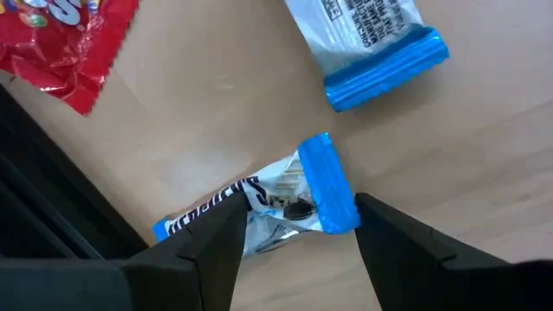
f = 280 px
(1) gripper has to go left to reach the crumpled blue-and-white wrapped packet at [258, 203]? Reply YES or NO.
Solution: YES.
